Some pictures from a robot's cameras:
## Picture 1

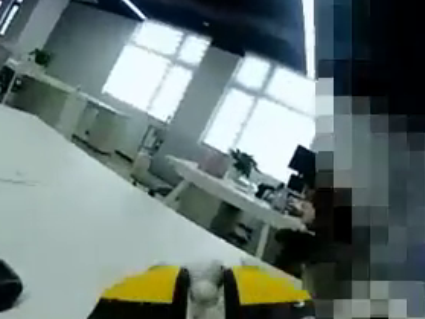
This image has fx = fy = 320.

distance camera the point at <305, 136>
I'd say 4.78 m.
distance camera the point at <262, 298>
The depth is 0.09 m.
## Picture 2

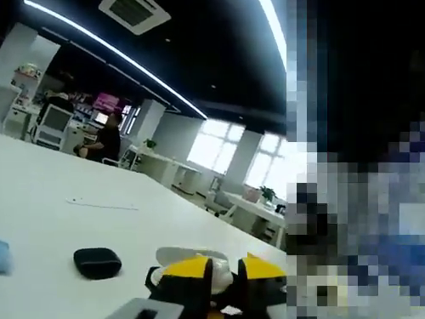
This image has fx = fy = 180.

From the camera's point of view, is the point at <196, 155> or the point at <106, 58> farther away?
the point at <196, 155>
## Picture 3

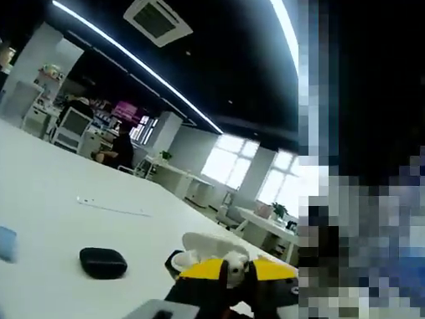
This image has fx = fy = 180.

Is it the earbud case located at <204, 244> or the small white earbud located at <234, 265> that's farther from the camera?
The earbud case, I'd say.
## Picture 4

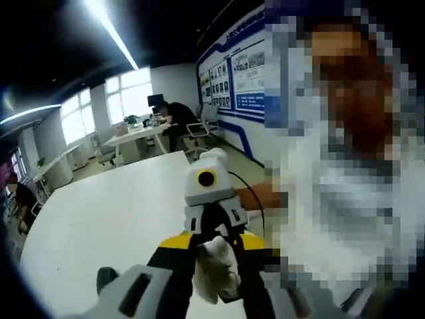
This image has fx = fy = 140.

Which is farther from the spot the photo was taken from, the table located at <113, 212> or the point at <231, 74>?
Looks like the point at <231, 74>.
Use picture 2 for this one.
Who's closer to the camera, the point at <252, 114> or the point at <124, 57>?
That's the point at <124, 57>.
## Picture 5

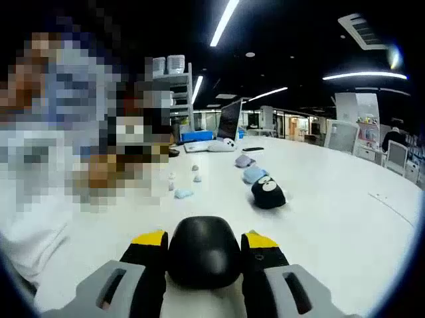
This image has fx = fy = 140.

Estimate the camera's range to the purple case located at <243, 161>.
0.39 m or so.
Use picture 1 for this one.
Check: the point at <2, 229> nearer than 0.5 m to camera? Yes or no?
yes
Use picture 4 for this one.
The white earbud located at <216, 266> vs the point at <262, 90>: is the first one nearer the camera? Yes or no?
yes
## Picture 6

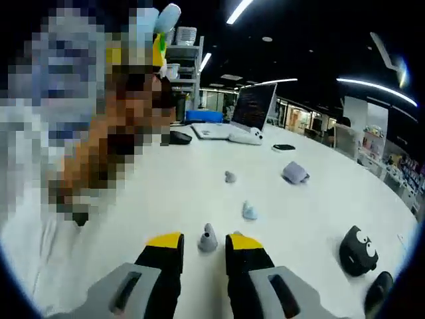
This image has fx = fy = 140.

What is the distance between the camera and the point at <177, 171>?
Roughly 0.26 m.
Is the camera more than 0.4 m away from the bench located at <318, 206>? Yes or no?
no
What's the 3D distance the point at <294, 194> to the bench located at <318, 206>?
Straight line: 0.05 m.
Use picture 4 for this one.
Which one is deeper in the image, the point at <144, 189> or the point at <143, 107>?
The point at <143, 107> lies farther out.
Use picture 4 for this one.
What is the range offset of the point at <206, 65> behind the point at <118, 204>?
The point at <206, 65> is farther by 2.52 m.
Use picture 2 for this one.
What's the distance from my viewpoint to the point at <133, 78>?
4.94 m or so.
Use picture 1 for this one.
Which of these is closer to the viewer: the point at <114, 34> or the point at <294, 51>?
The point at <294, 51> is nearer the lens.
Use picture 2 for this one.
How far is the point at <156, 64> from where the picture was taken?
3.47 m, roughly.
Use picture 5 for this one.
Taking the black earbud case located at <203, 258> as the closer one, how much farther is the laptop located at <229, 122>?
0.70 m farther.
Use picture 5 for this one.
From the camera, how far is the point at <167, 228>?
0.16 m from the camera.
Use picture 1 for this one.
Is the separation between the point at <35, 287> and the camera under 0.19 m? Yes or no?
no
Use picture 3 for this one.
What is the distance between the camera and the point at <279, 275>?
Maybe 0.07 m.
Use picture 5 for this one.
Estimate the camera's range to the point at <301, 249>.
Estimated at 0.10 m.
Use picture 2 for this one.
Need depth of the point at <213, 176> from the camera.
About 5.62 m from the camera.
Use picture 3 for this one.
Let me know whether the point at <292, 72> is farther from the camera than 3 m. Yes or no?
no
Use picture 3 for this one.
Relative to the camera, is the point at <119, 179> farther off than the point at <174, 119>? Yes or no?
no
